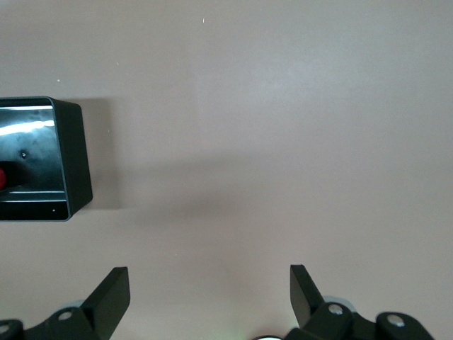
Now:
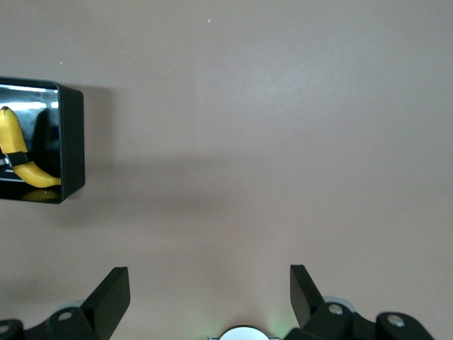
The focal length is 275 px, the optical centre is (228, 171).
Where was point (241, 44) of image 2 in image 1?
[239, 40]
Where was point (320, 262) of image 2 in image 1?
[343, 264]
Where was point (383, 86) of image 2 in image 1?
[398, 70]
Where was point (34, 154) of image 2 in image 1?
[39, 173]
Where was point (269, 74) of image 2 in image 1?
[272, 70]
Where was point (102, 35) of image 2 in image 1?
[96, 45]
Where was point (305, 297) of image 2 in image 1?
on the gripper
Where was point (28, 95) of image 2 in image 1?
[27, 114]
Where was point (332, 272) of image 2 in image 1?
[356, 274]
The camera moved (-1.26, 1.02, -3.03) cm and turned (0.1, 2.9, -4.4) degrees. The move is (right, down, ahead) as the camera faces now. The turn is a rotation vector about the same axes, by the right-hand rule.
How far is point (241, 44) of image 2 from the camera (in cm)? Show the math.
In image 1: (239, 40)
Lens distortion: small
Without the rotation = (239, 40) rotated by (-0.1, -2.9, 4.4) degrees = (235, 41)
Disparity in x = 235 − 241 = -6 px, too small to triangulate
Depth ≈ 57.7 cm
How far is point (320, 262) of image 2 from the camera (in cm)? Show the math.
In image 1: (343, 264)
Lens distortion: small
Without the rotation = (343, 264) rotated by (-0.1, -2.9, 4.4) degrees = (320, 271)
Disparity in y = 271 − 262 = 9 px, too small to triangulate
Depth ≈ 66.9 cm
